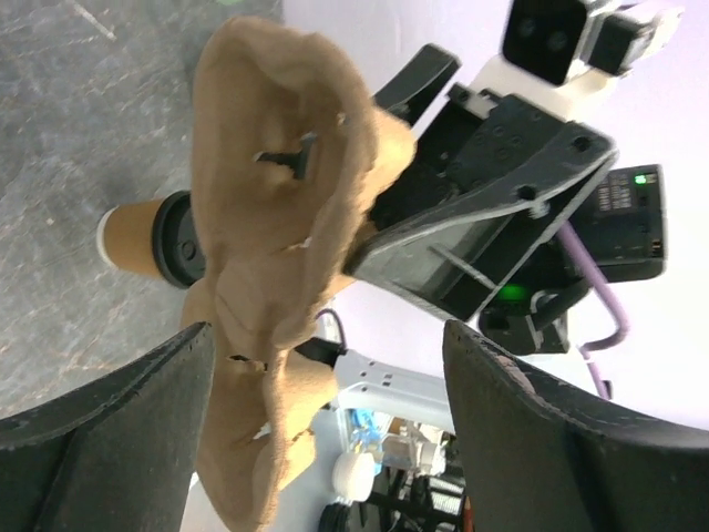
Estimate, in the real 3D scene, the distance from the carrier at (x=276, y=222) to the spot at (x=463, y=300). (in m)
About 0.092 meters
What's the distance from my viewpoint to the carrier at (x=276, y=222) (m)?
About 0.200 meters
Depth difference? the spot at (x=225, y=487) vs. the spot at (x=288, y=79). (in m)
About 0.039 meters
Is the spot at (x=463, y=300) out past 0.1 meters from the camera? Return a boolean.
True
Using depth, how far is the spot at (x=225, y=487) from the spot at (x=285, y=401) (m)?
About 0.059 meters
